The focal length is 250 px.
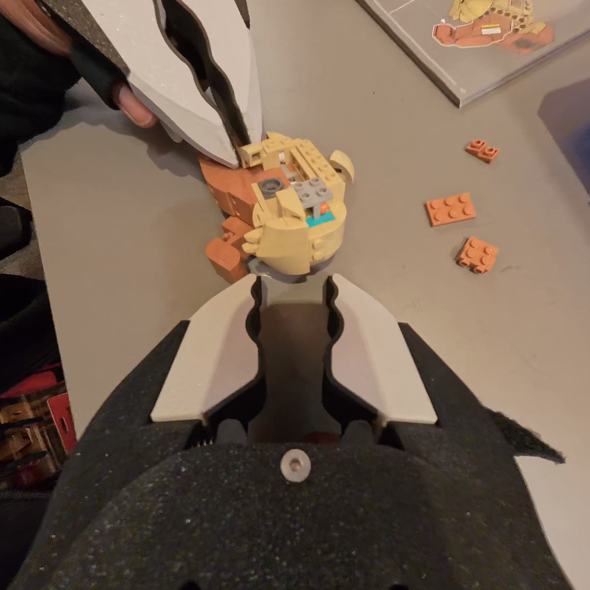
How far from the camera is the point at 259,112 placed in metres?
0.136

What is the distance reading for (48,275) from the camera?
0.184 meters

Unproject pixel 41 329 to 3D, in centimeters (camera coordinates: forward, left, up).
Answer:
(24.0, 24.6, -3.4)

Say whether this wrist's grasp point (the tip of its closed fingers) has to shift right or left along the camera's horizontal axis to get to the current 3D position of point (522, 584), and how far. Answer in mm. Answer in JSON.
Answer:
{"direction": "right", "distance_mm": 34}

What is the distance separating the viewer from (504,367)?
12.9cm

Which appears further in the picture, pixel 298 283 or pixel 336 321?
pixel 298 283

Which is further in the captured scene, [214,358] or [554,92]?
[554,92]

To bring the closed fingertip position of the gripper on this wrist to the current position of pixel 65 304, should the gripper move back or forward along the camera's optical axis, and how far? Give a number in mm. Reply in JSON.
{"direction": "forward", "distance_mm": 33}

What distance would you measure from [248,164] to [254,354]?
0.341ft

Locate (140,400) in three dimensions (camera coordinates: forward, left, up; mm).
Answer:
(65, 40, -28)

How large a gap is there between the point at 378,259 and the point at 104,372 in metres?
0.189

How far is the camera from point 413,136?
16.4 cm

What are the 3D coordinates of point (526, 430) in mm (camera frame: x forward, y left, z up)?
(122, -114, -66)

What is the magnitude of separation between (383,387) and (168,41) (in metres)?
0.168

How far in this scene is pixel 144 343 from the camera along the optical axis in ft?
0.531

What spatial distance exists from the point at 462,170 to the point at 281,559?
19.7cm

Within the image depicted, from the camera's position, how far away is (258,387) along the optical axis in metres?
0.072

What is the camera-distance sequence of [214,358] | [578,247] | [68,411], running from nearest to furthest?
[214,358] → [578,247] → [68,411]

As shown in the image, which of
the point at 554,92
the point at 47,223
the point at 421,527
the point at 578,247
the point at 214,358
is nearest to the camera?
the point at 421,527

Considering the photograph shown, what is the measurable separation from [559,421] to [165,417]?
0.174 metres

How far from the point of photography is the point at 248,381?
70 mm

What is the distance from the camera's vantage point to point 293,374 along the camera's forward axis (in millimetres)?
144

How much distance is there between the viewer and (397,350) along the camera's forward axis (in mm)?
82

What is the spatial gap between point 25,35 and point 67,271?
144 millimetres

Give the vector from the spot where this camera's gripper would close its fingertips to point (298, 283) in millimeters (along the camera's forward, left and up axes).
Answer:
(11, -3, -2)

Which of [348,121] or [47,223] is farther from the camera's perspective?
[47,223]

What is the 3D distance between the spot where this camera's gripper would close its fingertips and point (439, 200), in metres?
0.099
